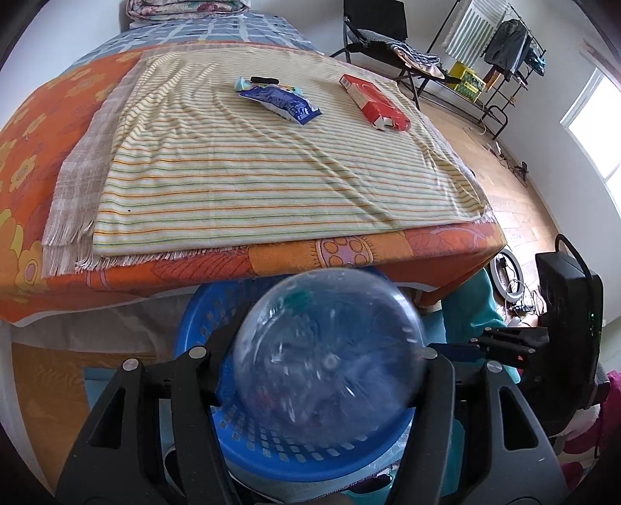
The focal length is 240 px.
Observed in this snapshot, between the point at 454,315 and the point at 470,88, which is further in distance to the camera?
the point at 470,88

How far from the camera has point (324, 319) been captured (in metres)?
0.093

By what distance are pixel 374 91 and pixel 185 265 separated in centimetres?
41.3

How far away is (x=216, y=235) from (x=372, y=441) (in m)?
0.246

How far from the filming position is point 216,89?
260 mm

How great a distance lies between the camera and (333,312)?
9.4cm

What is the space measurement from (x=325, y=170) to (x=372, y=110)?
18.3 cm

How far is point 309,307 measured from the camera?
9.5 centimetres

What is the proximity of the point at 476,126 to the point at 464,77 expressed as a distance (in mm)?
750

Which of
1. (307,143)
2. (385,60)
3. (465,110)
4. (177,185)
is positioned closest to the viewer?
(177,185)

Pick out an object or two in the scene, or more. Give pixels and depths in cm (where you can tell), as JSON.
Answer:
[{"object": "blue snack wrapper", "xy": [280, 101], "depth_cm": 25.1}, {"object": "clear plastic bottle", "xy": [326, 361]}, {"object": "striped cloth", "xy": [252, 175], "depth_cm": 20.8}, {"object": "red box", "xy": [374, 101], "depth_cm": 33.3}, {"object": "clothes rack", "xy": [497, 101]}, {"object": "folding chair", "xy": [378, 16]}]

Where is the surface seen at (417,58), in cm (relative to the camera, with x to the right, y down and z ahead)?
(51.1, -90.2, 81.0)

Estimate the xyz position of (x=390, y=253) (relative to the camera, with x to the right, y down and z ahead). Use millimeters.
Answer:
(75, 8, 221)

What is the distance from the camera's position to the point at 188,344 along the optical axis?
0.179 meters

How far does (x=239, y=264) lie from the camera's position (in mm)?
169

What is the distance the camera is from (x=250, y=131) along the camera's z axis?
23.1 cm

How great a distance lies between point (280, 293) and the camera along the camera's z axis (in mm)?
96

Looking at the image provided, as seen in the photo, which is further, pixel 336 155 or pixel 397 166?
pixel 397 166
